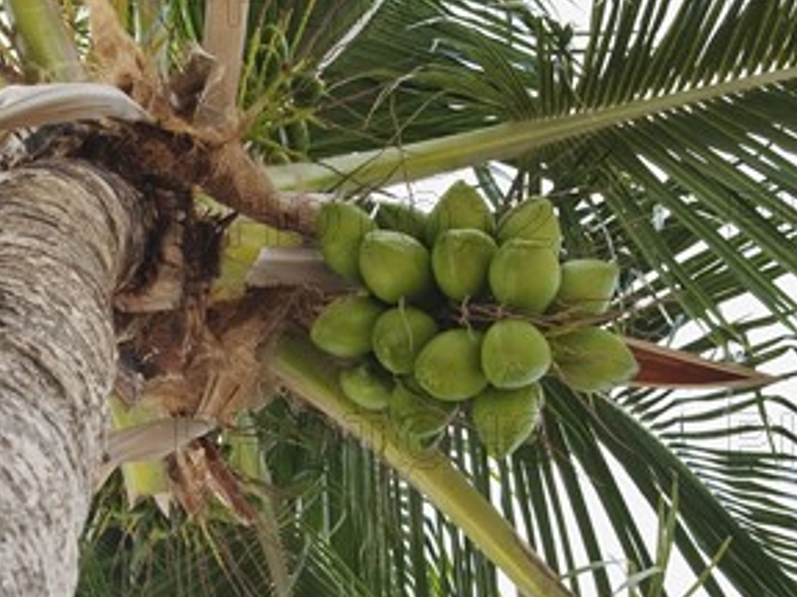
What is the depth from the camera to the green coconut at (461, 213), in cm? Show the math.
Opposite edges: (428, 215), (493, 215)
Real span parallel to the image plane ≈ 10.2 cm
Span in the image = 493 - 428 = 65 px
Focal length ≈ 1520 px
Depth = focal length * real span / span in the image = 1520 * 10.2 / 65 = 238.5 cm
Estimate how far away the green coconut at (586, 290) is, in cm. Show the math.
Opposite edges: (558, 286), (619, 286)
Real span parallel to the image plane ≈ 9.4 cm
Span in the image = 619 - 558 = 61 px
Depth = focal length * real span / span in the image = 1520 * 9.4 / 61 = 234.2 cm
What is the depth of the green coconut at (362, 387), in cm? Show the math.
Opposite edges: (339, 387), (393, 387)
Real span parallel to the image plane ≈ 8.6 cm
Span in the image = 393 - 339 = 54 px
Depth = focal length * real span / span in the image = 1520 * 8.6 / 54 = 242.1 cm
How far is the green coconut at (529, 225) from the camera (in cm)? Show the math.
Opposite edges: (496, 230), (561, 230)
Real span parallel to the image plane ≈ 9.9 cm
Span in the image = 561 - 496 = 65 px
Depth = focal length * real span / span in the image = 1520 * 9.9 / 65 = 231.5 cm
